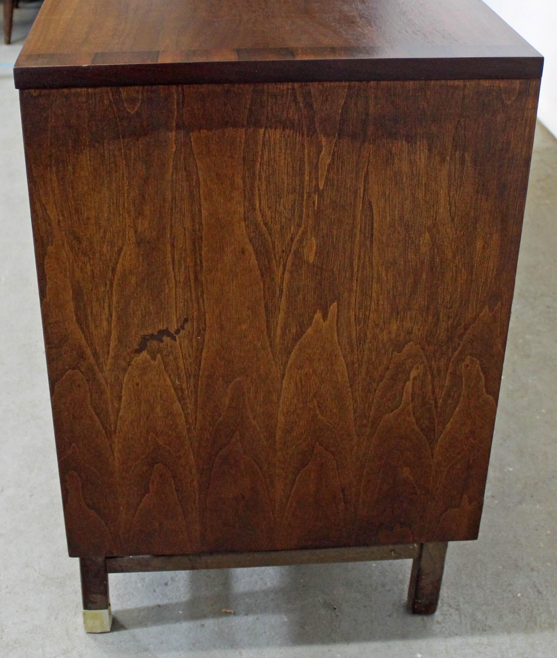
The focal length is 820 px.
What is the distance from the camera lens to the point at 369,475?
1057mm

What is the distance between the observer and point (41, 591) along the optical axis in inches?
49.4

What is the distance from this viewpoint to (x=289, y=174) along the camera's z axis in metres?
0.86

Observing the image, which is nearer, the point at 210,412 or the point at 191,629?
the point at 210,412

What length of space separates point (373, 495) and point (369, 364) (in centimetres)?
20

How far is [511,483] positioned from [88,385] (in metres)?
0.87

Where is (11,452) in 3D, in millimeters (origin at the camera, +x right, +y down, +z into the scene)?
(-499, 231, 1525)

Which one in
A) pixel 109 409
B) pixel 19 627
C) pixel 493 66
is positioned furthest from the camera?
pixel 19 627

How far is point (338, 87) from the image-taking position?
82cm

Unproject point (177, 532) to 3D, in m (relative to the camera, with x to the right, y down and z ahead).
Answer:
(-0.13, 0.27, 1.08)

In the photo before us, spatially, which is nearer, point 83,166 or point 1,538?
point 83,166

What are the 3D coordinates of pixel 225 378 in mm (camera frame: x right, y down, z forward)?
(-63, 59, 970)

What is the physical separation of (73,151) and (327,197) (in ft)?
0.88

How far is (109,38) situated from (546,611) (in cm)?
101

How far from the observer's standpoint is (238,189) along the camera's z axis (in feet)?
2.83

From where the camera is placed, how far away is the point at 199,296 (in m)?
0.92

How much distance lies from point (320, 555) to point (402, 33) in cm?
68

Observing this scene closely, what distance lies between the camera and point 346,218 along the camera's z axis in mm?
888

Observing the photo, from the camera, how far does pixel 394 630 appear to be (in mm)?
1200

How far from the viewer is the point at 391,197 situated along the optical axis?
0.88 metres

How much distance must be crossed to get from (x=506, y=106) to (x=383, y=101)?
0.42 ft

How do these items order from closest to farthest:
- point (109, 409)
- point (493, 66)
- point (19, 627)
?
point (493, 66) < point (109, 409) < point (19, 627)
